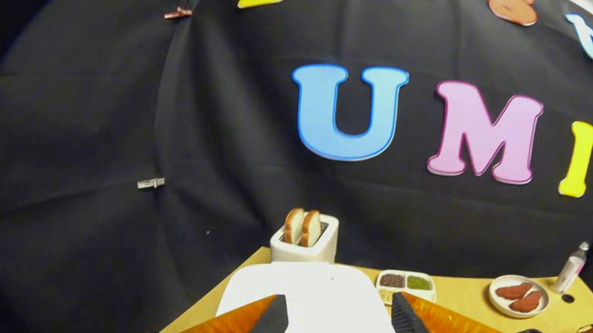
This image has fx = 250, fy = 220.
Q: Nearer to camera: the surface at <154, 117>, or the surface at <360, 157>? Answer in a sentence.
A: The surface at <154, 117> and the surface at <360, 157> differ in depth, and the closer of them is the surface at <360, 157>.
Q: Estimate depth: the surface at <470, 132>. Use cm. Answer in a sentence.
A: Measured from the camera, the surface at <470, 132> is 51.9 cm away.
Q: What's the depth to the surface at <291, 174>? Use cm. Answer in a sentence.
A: The depth of the surface at <291, 174> is 68.6 cm.
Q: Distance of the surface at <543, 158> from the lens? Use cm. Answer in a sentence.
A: In camera coordinates, the surface at <543, 158> has a depth of 42.9 cm.
